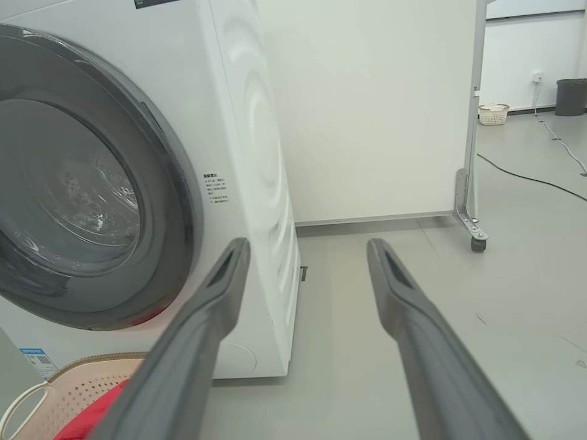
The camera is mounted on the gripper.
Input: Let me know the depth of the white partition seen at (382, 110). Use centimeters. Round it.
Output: approximately 93 centimeters
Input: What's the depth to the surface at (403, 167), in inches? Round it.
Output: approximately 39 inches
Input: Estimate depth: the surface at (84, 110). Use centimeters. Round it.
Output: approximately 38 centimeters
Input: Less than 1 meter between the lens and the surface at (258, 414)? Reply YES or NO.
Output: YES
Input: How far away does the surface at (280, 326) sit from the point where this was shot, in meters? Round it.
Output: approximately 0.58 meters
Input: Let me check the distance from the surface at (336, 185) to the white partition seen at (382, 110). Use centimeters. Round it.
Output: approximately 27 centimeters
